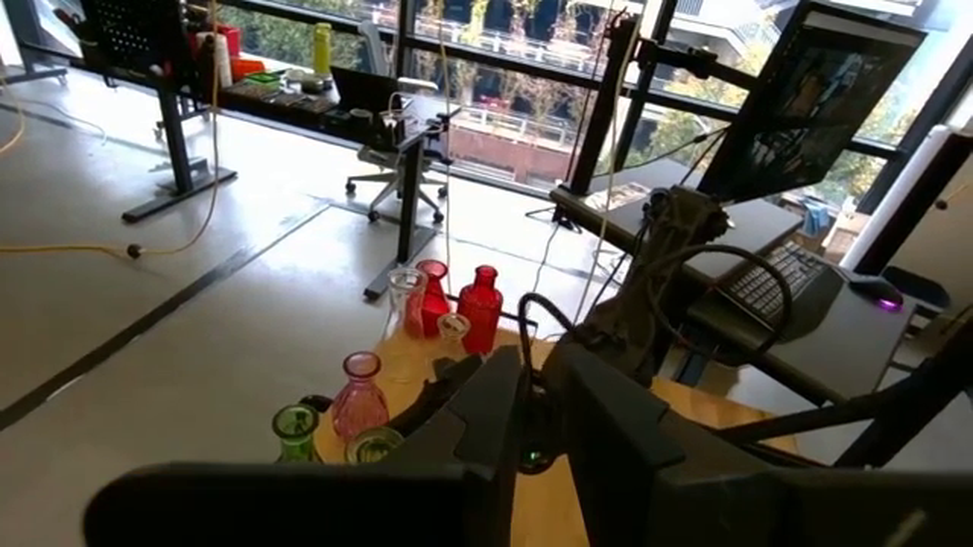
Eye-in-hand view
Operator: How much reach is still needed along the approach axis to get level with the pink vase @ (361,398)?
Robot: 34 cm
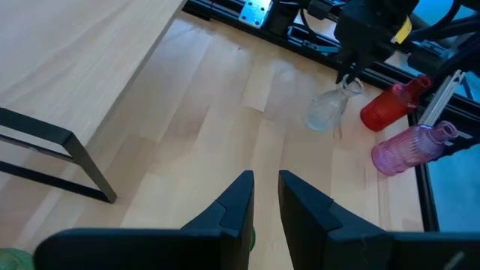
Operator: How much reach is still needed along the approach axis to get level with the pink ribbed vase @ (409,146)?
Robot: 27 cm
